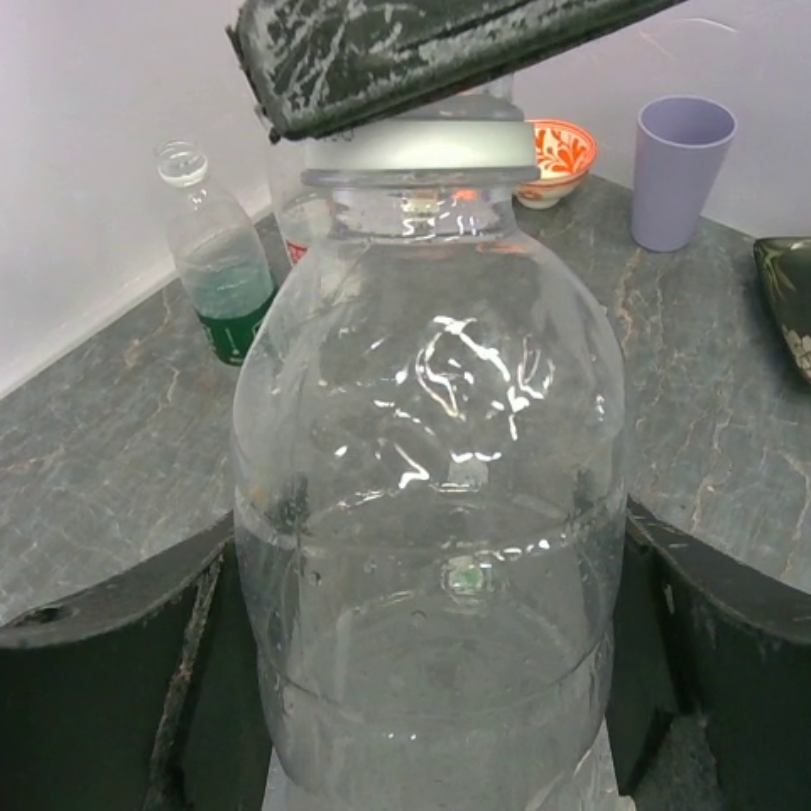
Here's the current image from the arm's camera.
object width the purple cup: 7.5 cm
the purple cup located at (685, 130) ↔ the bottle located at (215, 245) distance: 44.6 cm
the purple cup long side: 14.2 cm
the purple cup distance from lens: 62.5 cm
